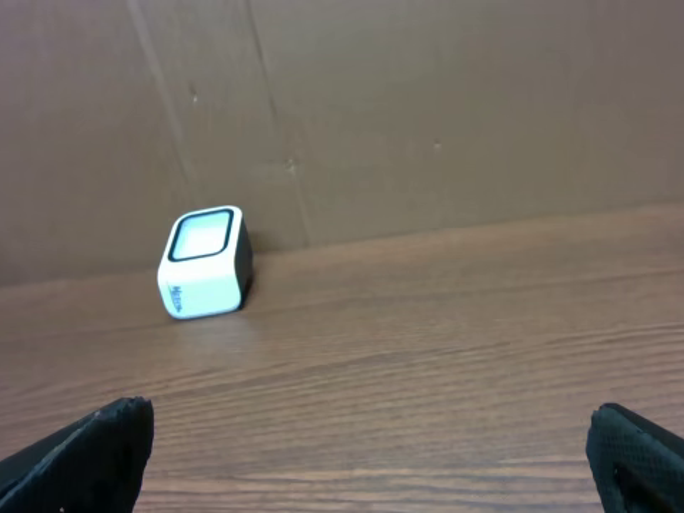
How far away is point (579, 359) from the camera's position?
349mm

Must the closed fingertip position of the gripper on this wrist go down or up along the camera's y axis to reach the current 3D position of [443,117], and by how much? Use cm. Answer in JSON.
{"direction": "up", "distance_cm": 20.3}

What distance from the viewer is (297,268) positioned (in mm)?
603

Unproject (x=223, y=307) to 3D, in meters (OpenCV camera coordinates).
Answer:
(-0.133, 0.057, 0.528)

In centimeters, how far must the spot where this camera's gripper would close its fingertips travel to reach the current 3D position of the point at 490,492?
22.1

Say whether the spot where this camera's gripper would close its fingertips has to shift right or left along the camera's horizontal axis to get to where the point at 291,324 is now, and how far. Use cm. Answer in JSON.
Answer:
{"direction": "left", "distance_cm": 5.7}

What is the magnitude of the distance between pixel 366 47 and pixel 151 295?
414 mm

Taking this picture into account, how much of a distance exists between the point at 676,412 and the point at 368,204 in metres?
0.41

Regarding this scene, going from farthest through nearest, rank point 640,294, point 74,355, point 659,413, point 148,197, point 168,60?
point 148,197, point 168,60, point 74,355, point 640,294, point 659,413

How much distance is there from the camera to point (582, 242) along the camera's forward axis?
0.51m

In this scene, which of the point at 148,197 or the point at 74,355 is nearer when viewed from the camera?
the point at 74,355

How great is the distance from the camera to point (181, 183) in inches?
25.57

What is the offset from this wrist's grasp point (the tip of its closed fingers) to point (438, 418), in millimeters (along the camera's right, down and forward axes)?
(64, 82, 234)

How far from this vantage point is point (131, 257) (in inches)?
28.30

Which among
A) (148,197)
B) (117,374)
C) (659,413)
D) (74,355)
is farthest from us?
(148,197)

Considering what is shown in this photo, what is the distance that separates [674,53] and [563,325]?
13.59 inches

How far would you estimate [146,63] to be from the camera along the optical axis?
1.918 feet

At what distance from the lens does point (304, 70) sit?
1.826ft

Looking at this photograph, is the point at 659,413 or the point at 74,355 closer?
the point at 659,413

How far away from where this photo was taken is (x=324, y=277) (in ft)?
1.86

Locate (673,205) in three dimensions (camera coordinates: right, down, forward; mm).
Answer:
(408, -62, 542)

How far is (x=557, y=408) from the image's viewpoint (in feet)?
1.02

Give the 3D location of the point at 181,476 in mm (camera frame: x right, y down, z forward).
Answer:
(-113, 156, 333)

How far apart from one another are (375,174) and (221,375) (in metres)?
0.31

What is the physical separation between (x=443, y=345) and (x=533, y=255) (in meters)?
0.18

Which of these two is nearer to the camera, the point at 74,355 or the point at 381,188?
the point at 74,355

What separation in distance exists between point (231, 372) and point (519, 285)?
0.962 ft
